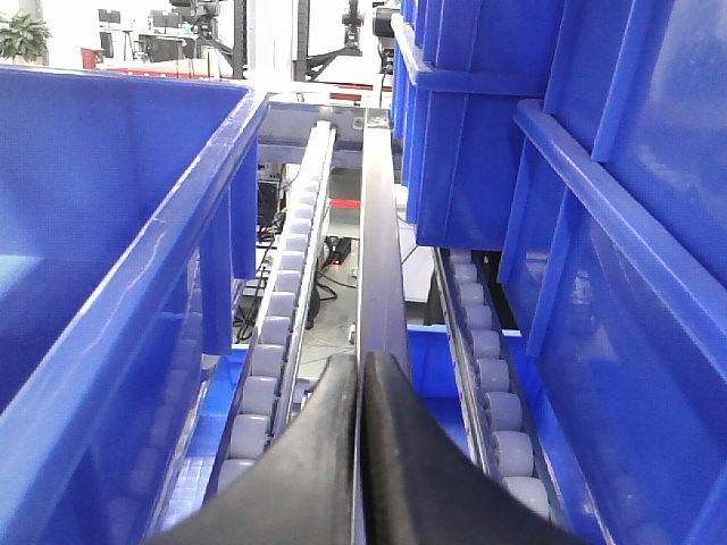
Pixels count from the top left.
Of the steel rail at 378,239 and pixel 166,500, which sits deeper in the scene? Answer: That would be the steel rail at 378,239.
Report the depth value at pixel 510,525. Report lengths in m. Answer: Approximately 0.06 metres.
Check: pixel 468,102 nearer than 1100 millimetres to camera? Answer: Yes
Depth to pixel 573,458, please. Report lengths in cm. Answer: About 36 centimetres from the camera.
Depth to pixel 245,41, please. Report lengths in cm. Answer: Close to 204 centimetres.
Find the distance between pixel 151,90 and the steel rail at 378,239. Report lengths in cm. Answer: The distance is about 24 centimetres.
